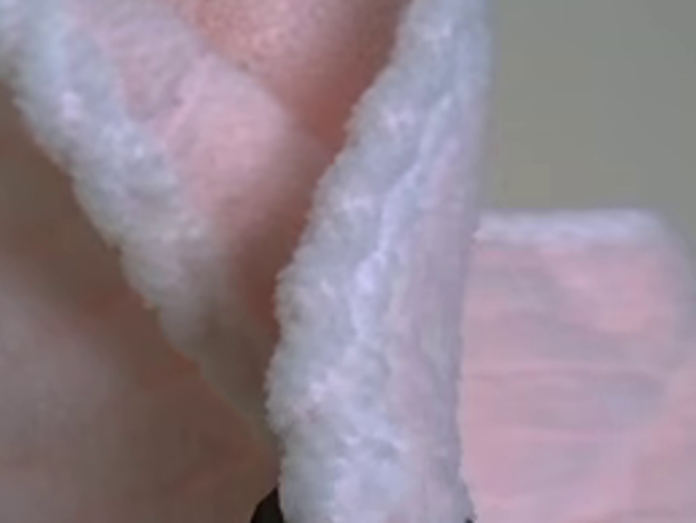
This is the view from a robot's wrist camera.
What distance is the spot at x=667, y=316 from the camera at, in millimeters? Estimated at 265 mm.
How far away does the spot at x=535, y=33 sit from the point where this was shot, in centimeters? 37.3 cm or so.
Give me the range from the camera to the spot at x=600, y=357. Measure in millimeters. The depth is 231 mm.
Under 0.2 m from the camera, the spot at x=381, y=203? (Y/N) Y
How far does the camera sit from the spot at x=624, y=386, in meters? I'd estimate 0.237 m.
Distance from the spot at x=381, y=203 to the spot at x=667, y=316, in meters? That's roughly 0.180 m.
